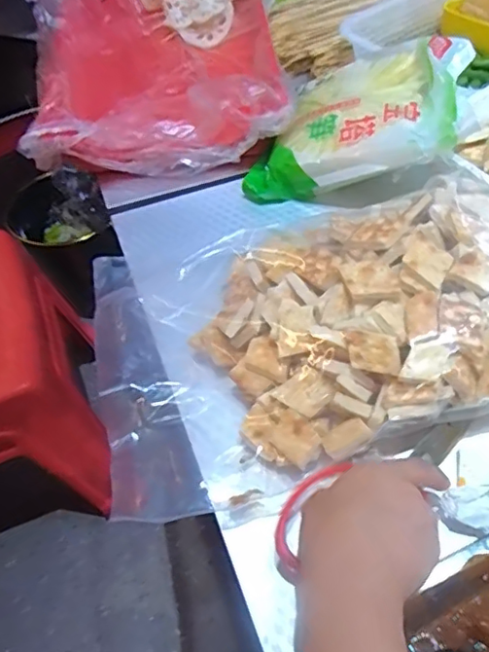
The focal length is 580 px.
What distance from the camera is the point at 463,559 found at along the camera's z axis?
1.106ft

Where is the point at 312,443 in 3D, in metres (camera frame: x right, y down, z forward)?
(0.050, 0.086, 0.417)

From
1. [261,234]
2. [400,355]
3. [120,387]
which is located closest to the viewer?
[400,355]

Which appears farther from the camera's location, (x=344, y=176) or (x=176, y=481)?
(x=344, y=176)

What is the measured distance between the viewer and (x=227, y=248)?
555mm

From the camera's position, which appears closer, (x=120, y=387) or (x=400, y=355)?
(x=400, y=355)

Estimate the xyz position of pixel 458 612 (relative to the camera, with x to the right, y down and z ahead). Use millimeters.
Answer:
(138, 184, 353)

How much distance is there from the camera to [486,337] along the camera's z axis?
394 millimetres

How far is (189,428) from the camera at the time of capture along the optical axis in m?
0.452

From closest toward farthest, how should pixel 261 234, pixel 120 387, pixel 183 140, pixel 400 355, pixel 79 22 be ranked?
pixel 400 355 → pixel 120 387 → pixel 261 234 → pixel 183 140 → pixel 79 22

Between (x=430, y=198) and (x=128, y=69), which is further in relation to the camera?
(x=128, y=69)

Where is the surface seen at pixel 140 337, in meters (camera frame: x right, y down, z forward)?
(-0.084, 0.010, 0.498)

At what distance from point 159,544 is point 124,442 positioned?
0.623 m

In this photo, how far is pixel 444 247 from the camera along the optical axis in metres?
0.445

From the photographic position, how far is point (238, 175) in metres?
0.651

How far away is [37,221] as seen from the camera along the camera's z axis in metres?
1.275

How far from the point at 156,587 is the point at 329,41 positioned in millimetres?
852

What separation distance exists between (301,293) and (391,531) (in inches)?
8.47

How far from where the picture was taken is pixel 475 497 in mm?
400

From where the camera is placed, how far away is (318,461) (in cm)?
41.6

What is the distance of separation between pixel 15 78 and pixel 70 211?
284mm

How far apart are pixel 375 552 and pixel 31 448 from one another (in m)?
0.665

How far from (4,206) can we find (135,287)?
31.74 inches
